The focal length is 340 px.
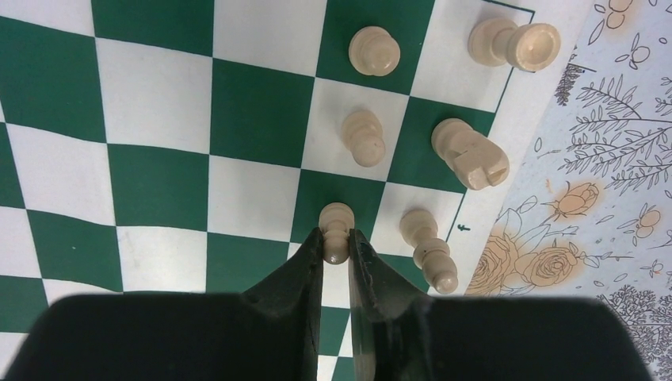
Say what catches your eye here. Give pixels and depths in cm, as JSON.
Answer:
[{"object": "cream pawn", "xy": [337, 216], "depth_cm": 14.4}]

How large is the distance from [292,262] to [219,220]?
62 millimetres

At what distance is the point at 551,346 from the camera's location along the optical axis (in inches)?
1.21

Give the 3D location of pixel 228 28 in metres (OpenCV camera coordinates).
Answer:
(-0.038, -0.057, 0.117)

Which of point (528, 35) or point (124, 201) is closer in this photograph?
point (528, 35)

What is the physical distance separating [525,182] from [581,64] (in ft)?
0.168

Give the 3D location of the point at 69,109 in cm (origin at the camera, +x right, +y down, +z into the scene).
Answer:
(-9.9, -3.1, 12.4)

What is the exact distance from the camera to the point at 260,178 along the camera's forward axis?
14.3 cm

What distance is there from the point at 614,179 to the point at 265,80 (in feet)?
0.533

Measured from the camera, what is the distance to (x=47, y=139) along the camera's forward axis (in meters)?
0.128

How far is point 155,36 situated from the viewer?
11.6 centimetres

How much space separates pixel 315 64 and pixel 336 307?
0.119m

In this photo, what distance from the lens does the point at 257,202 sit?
14.7 centimetres

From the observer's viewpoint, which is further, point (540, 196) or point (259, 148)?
point (540, 196)

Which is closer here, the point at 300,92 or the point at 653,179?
the point at 300,92

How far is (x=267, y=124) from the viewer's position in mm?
133

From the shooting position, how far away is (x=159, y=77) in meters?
0.122

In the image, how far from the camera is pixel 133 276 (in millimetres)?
159
